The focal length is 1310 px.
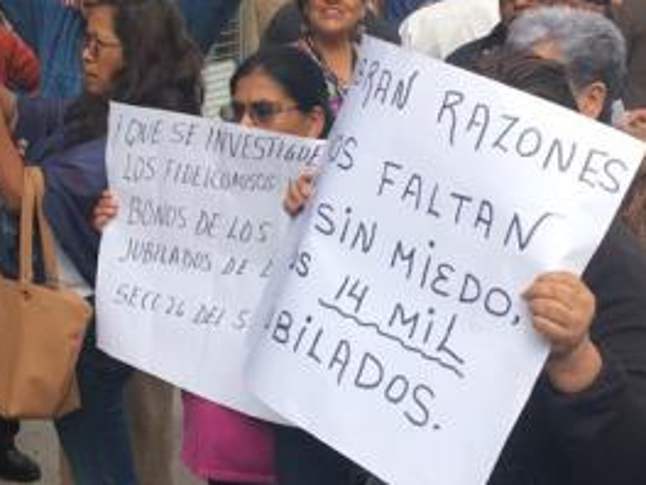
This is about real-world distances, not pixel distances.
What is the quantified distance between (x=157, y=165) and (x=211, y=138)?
0.61 feet

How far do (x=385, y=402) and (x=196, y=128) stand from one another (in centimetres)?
98

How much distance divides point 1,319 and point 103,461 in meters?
0.46

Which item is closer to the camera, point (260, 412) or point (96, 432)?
point (260, 412)

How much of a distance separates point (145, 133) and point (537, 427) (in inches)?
49.2

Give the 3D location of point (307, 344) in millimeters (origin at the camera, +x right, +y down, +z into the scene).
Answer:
(-28, 168, 2201)

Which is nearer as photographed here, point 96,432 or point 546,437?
point 546,437

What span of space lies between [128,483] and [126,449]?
3.4 inches

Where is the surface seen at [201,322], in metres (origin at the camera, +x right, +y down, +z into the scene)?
(-0.27, 0.17, 2.87)

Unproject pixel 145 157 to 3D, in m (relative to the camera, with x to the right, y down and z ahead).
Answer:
(-0.40, -0.19, 2.93)

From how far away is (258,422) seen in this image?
2.88 metres

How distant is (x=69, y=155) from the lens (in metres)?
3.15

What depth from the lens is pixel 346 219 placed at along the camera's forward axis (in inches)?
84.8

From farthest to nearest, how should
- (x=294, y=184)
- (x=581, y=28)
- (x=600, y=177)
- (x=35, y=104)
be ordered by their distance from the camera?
(x=35, y=104) > (x=581, y=28) > (x=294, y=184) > (x=600, y=177)

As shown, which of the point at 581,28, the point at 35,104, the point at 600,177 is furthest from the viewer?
the point at 35,104

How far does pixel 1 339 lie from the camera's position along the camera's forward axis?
3123 mm

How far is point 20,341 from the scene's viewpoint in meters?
3.06

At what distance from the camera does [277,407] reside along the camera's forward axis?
2245 mm

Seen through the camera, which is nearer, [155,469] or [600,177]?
[600,177]

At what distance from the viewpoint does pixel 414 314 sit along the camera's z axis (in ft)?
6.64

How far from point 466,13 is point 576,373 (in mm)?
3620

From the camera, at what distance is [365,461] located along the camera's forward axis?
6.79 feet

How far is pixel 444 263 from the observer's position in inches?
77.8
